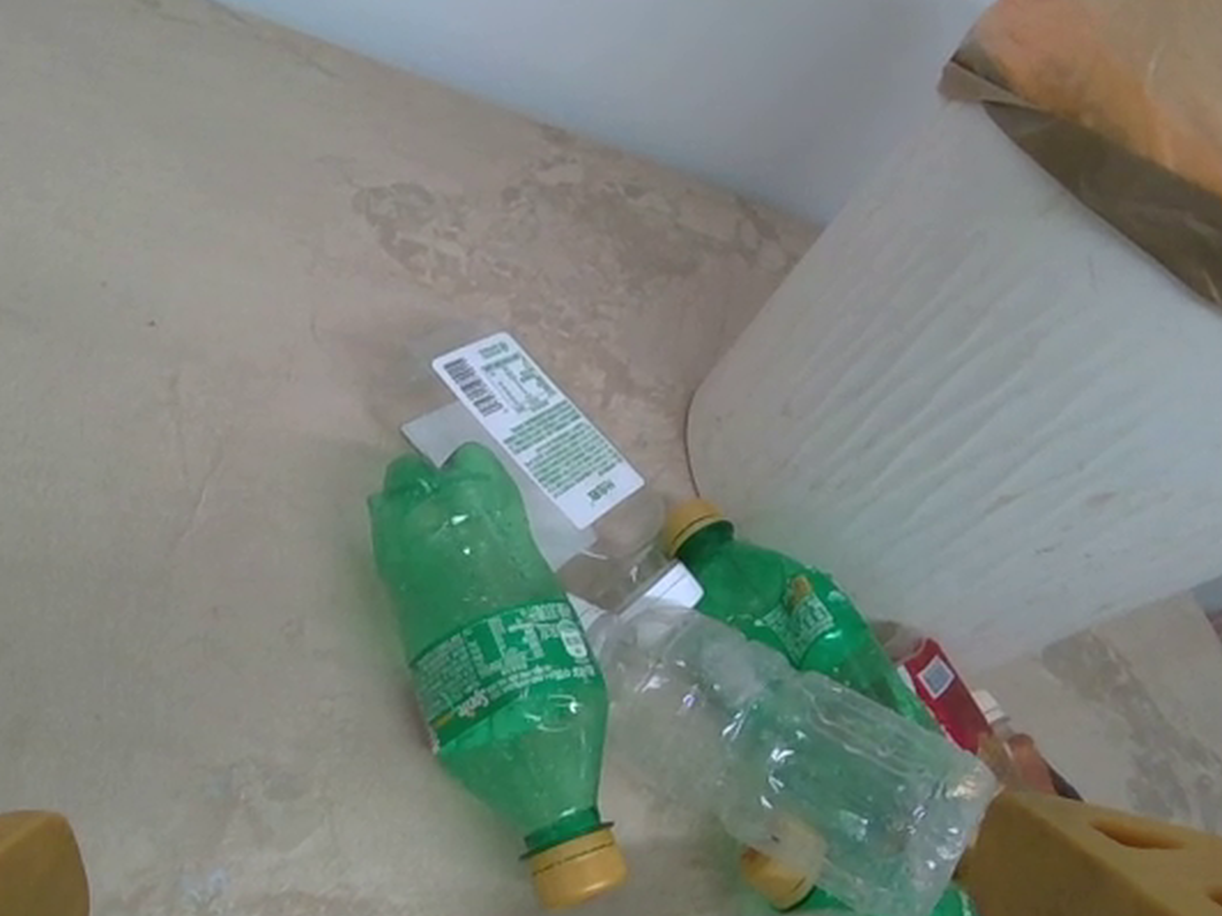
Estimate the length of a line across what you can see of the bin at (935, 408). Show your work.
Real size: about 21.4 cm
Edge pixels: (796, 265), (1186, 588)
Size in pixels = sqrt((1186 - 796)^2 + (588 - 265)^2) = 506 px
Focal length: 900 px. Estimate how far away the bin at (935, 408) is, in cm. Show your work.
Depth = focal length * real size / size in pixels = 900 * 21.4 / 506 = 38.1 cm
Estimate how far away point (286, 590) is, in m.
0.33
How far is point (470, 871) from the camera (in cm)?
30.3
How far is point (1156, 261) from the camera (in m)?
0.28
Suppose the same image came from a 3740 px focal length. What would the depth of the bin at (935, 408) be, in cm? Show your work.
Depth = focal length * real size / size in pixels = 3740 * 21.4 / 506 = 158.2 cm
